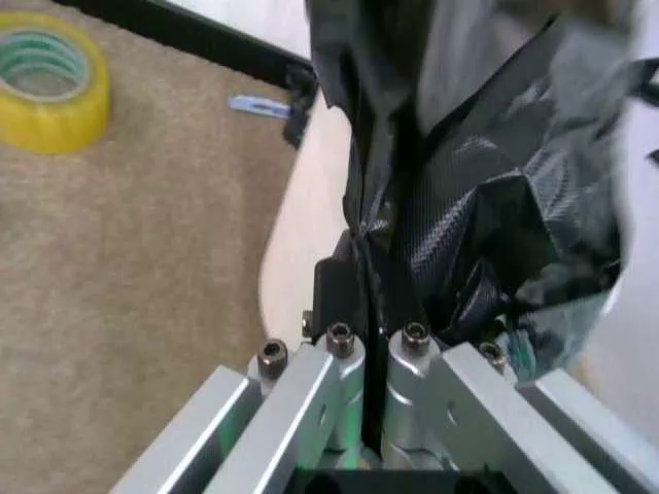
| viewer distance to pixel (390, 223) (inches) | 5 |
| straight-line distance pixel (165, 215) to pixel (383, 297) (inches) | 14 |
| depth reading for pixel (165, 215) (inches) | 16 |
